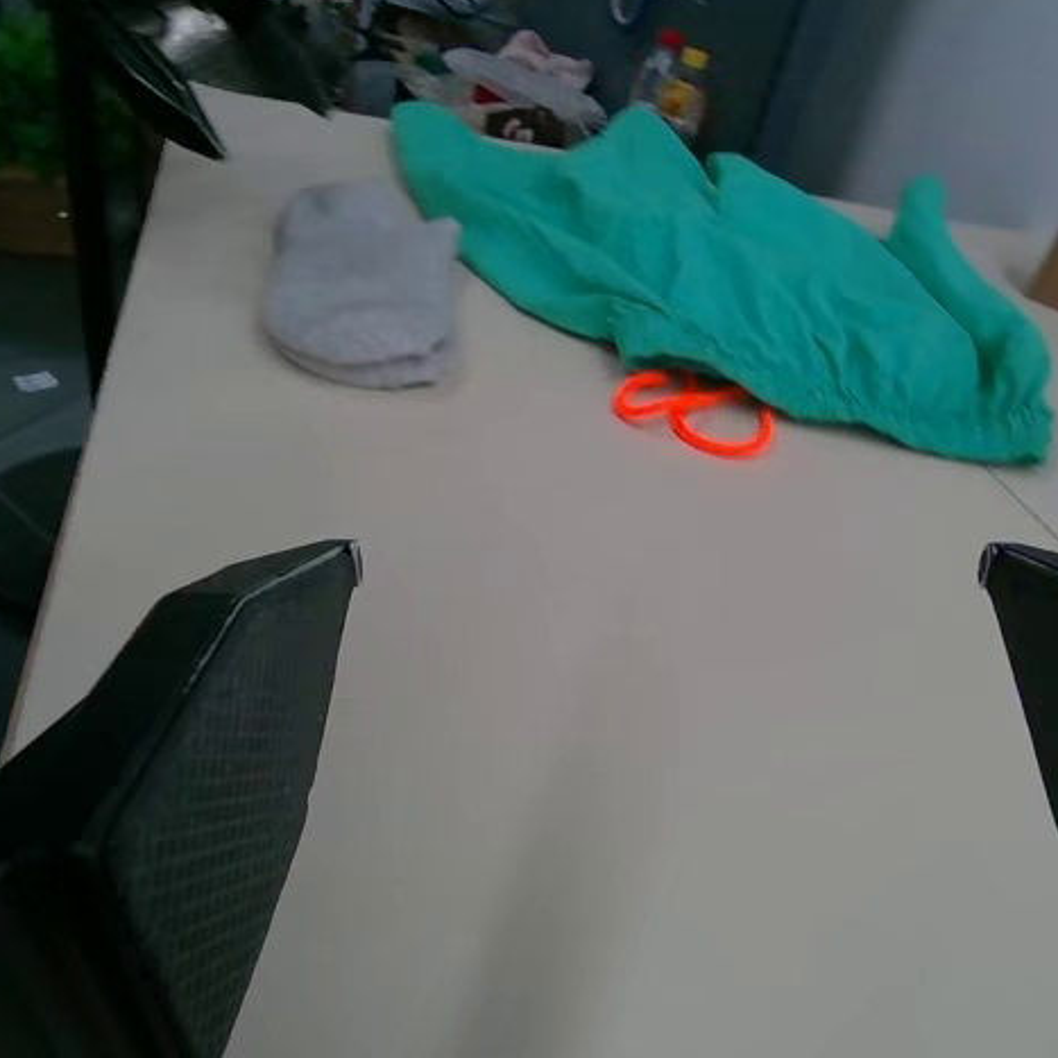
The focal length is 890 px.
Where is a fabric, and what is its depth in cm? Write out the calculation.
Location: (712, 270)
Opposite edges: (409, 187), (1043, 343)
Span in the image = sqrt((1043 - 409)^2 + (343 - 187)^2) = 653 px
Physical span ≈ 35.9 cm
Distance = focal length * physical span / span in the image = 890 * 35.9 / 653 = 48.9 cm
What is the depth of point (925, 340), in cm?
45.4
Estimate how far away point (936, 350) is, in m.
0.452
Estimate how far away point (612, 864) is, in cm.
20.0
